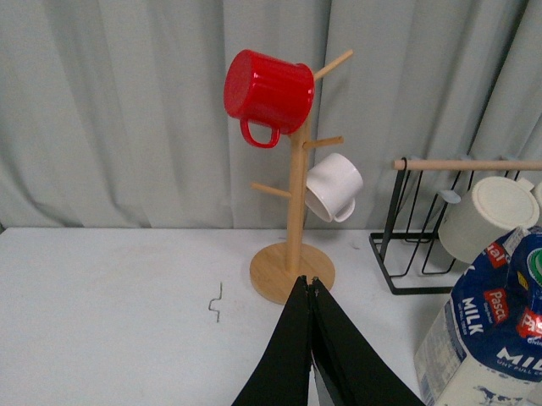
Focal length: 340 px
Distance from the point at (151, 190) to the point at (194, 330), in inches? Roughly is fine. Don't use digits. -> Nine inches.
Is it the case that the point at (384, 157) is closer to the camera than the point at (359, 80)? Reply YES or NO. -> NO.
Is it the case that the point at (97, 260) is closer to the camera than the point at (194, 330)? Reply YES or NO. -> NO.
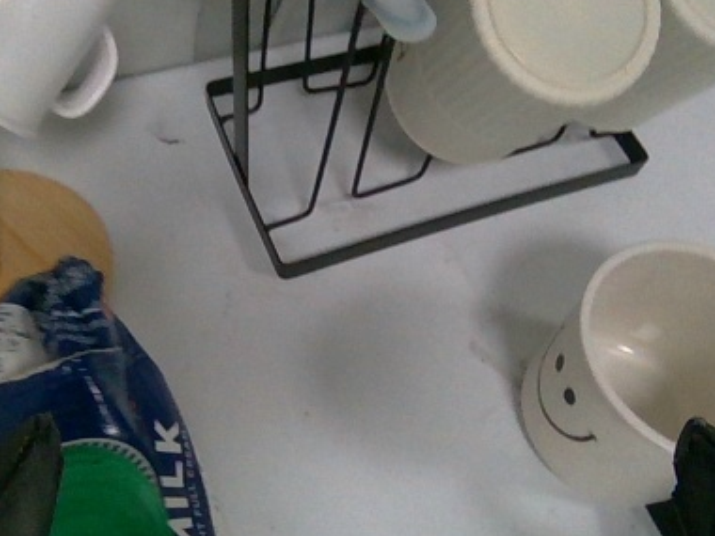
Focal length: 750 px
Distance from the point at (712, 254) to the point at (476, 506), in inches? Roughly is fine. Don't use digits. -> Six inches.
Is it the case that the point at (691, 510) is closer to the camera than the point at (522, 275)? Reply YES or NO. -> YES.
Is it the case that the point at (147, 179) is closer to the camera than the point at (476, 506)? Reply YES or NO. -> NO.
